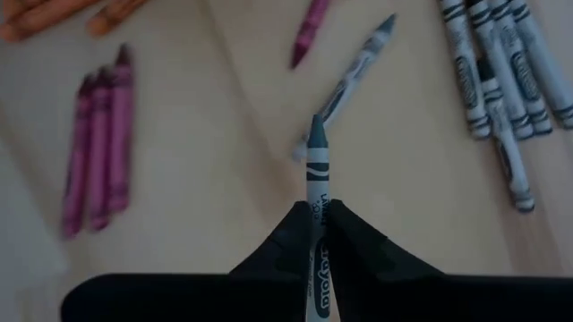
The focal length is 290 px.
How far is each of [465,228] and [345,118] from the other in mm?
99

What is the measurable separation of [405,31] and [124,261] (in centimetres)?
21.0

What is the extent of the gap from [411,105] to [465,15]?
0.052 meters

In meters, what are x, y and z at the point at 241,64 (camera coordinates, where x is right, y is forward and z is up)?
(-0.026, 0.161, 0.054)

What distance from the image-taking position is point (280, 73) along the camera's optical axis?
16.2cm

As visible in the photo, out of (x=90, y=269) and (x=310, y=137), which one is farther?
(x=90, y=269)

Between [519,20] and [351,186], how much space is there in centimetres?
12.4

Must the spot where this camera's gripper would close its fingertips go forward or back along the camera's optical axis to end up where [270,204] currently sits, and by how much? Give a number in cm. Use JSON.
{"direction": "forward", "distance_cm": 6.3}

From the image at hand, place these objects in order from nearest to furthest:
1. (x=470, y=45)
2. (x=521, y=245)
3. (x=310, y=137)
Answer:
(x=310, y=137) < (x=470, y=45) < (x=521, y=245)

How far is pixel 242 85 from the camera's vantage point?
163 mm

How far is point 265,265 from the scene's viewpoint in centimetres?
6.1

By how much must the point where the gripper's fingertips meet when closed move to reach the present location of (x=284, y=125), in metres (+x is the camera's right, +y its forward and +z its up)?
(-0.013, 0.057, 0.039)

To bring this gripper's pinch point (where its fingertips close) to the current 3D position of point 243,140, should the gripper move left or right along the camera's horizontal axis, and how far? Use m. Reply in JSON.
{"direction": "left", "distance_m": 0.037}

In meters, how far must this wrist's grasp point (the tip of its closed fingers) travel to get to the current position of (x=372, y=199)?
0.073

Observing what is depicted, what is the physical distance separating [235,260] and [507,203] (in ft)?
0.545

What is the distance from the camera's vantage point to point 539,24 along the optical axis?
0.521 ft

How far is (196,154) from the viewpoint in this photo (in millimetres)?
168

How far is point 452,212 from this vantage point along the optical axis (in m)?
0.173

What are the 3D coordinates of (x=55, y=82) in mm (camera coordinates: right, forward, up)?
(-131, 162, 44)

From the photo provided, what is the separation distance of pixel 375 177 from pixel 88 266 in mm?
181

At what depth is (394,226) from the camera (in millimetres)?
174

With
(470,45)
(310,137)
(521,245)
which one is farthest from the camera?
(521,245)

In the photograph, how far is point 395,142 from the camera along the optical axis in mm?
167

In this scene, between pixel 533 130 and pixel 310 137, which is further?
pixel 533 130

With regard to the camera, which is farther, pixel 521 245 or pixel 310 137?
pixel 521 245

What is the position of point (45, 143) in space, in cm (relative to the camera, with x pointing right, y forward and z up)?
(-14.0, 16.6, 1.1)

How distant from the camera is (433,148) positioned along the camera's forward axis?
0.550ft
